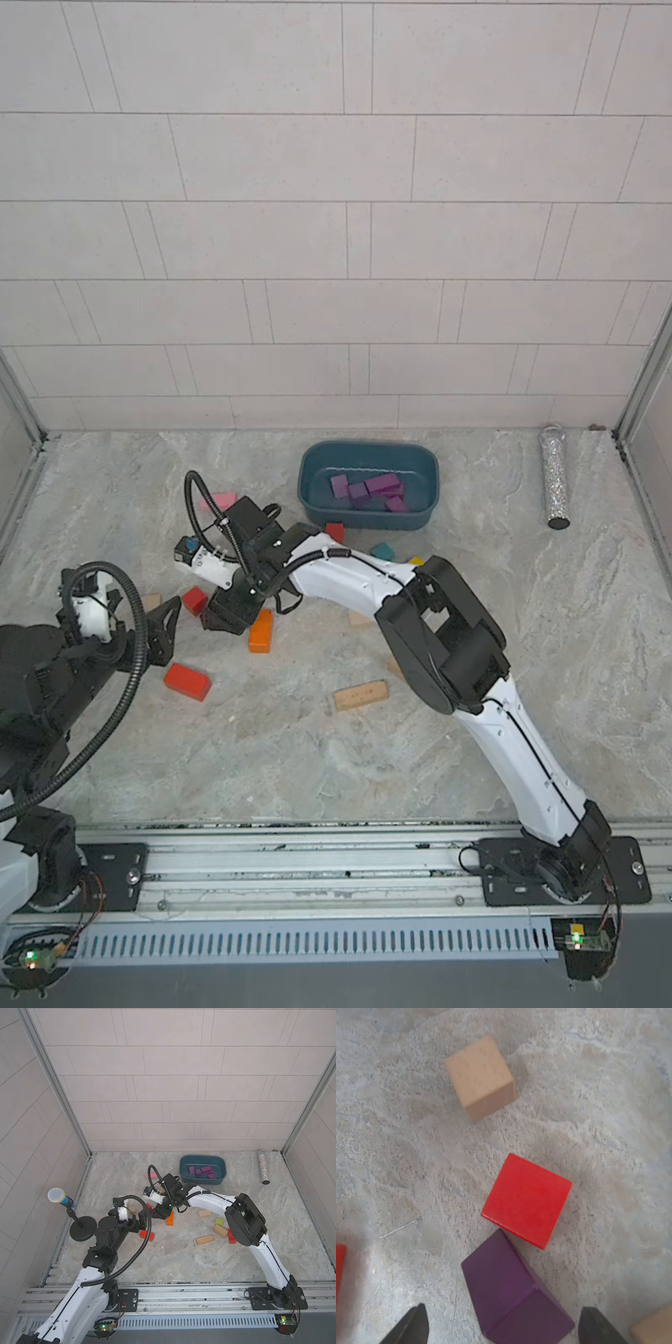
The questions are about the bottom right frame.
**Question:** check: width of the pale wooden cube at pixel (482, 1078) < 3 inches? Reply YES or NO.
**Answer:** YES

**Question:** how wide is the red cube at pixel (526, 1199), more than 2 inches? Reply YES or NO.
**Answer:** NO

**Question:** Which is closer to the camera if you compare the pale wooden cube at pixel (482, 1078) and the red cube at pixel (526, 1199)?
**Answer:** the red cube

